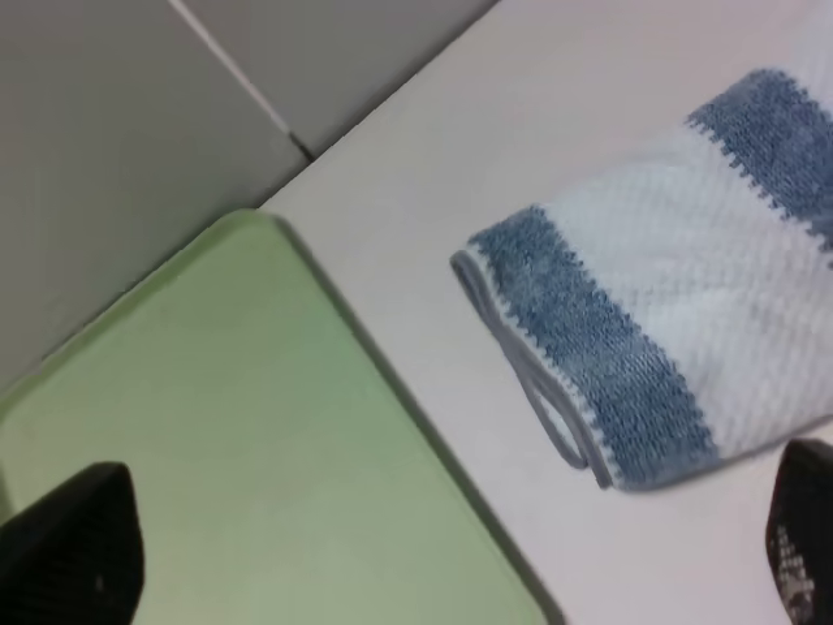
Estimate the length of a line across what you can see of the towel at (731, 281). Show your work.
Real size ~ 15.7 cm
Opposite edges: (643, 149), (821, 417)
Apparent size = sqrt((821 - 643)**2 + (417 - 149)**2) = 322 px
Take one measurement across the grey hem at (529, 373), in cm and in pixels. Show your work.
Real size ~ 14.6 cm
Opposite edges: (452, 257), (606, 488)
Apparent size = sqrt((606 - 452)**2 + (488 - 257)**2) = 278 px
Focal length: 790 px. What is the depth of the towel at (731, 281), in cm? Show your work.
Distance = focal length * real size / apparent size = 790 * 15.7 / 322 = 38.5 cm
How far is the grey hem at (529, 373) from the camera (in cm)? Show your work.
Distance = focal length * real size / apparent size = 790 * 14.6 / 278 = 41.5 cm
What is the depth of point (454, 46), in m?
0.549
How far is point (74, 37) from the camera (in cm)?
41.8
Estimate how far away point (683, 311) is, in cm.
38.4
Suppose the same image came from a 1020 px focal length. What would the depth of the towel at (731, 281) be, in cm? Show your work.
Distance = focal length * real size / apparent size = 1020 * 15.7 / 322 = 49.7 cm
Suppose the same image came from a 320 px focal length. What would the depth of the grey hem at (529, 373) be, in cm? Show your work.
Distance = focal length * real size / apparent size = 320 * 14.6 / 278 = 16.8 cm
